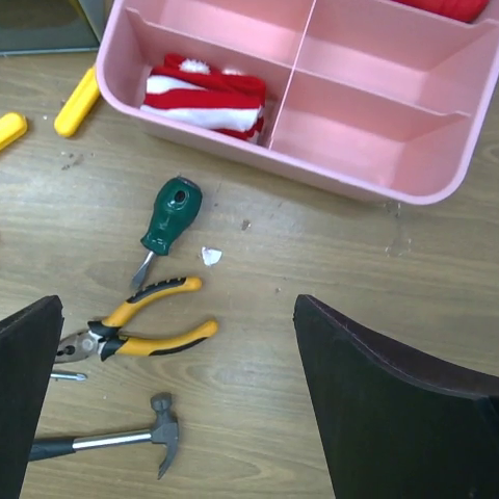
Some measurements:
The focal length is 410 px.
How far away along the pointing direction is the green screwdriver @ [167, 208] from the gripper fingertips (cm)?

The along-axis distance from the fingertips to the green screwdriver @ [167, 208] works out to 13.8 cm.

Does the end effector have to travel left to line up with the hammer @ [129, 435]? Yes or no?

yes

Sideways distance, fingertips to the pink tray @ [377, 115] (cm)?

The lateral move that lines the hand up with the pink tray @ [377, 115] is 14.2 cm right.

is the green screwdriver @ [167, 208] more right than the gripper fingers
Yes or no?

no

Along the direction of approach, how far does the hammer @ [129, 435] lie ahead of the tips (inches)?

Depth-wise, along the approach, the hammer @ [129, 435] lies in front of the fingers by 0.7 in.

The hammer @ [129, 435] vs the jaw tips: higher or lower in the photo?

The hammer @ [129, 435] is lower in the photo.

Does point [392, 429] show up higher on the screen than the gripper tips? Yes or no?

No.

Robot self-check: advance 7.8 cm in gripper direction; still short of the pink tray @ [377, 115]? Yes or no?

yes

